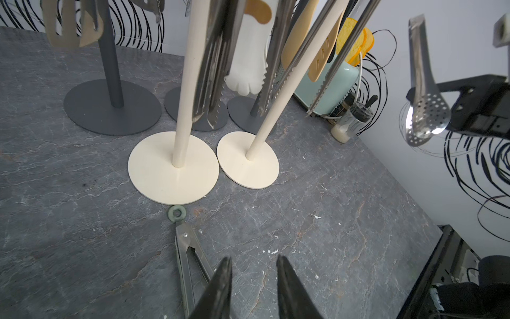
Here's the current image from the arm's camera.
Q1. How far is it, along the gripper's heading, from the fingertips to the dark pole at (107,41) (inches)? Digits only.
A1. 8.9

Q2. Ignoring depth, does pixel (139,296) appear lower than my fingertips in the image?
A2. yes

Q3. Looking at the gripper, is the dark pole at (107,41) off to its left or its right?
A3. left

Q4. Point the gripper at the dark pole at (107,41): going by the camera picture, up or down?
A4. up

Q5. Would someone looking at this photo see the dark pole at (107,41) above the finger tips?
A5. yes

